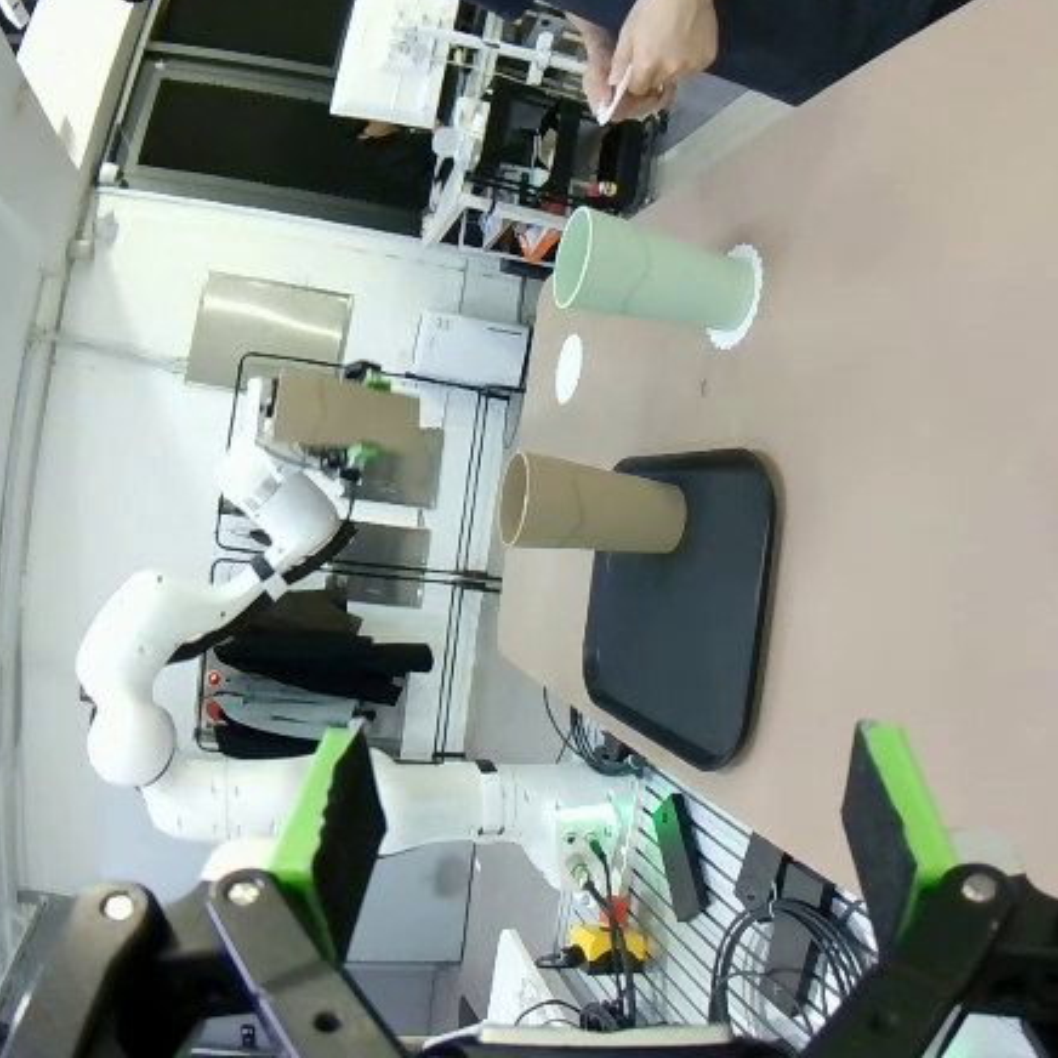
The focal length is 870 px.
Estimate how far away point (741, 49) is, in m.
0.81
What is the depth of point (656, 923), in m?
1.03
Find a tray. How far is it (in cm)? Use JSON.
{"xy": [687, 622], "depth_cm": 76.9}
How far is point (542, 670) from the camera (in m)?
1.13
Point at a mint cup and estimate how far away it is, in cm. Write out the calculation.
Location: (649, 280)
Opposite edges: (559, 252), (759, 303)
Apparent span = √((759 - 559)² + (303 - 252)²) = 206 px
Real span ≈ 17.9 cm
Depth = focal length × real span / apparent span = 870 × 17.9 / 206 = 75.6 cm
